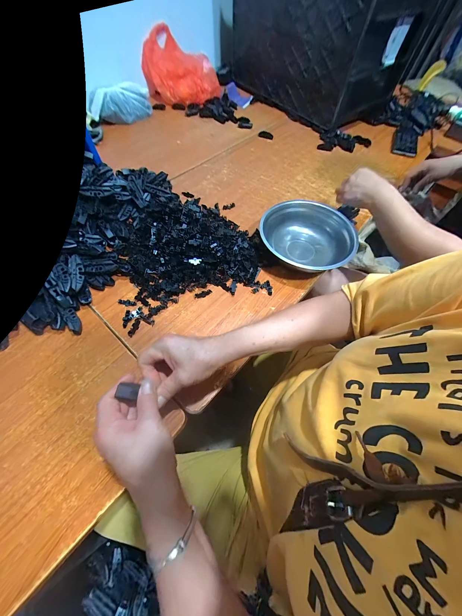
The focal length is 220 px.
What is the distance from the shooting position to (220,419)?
0.849m

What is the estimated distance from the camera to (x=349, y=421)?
0.219 meters

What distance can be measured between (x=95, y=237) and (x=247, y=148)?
588 millimetres

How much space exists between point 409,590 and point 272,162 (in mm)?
869

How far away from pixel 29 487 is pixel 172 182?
712 millimetres

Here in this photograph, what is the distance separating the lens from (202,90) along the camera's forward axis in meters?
0.897

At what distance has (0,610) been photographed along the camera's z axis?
0.786 ft

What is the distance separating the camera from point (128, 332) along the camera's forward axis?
39.9 cm

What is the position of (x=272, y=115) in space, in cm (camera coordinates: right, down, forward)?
(17.7, -81.3, 92.7)

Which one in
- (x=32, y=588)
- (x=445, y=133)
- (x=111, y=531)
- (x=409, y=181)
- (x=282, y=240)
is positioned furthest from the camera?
(x=445, y=133)

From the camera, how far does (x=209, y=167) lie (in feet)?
2.221

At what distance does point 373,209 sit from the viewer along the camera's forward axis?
0.443 m

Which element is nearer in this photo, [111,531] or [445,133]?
[111,531]

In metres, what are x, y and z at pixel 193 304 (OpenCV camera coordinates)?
(-0.074, -0.006, 0.436)

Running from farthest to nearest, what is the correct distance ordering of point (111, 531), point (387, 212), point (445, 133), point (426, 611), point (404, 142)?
point (445, 133), point (404, 142), point (387, 212), point (111, 531), point (426, 611)

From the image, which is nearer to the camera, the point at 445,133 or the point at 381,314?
the point at 381,314

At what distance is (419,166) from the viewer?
60.4cm

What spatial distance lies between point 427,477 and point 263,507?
0.242 meters

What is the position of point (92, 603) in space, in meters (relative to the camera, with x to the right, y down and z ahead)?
(-0.315, 0.671, 0.498)

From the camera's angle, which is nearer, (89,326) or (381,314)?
(381,314)

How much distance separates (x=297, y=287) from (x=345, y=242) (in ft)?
0.484

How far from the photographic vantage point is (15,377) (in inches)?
14.10

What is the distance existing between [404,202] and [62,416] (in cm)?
68.9
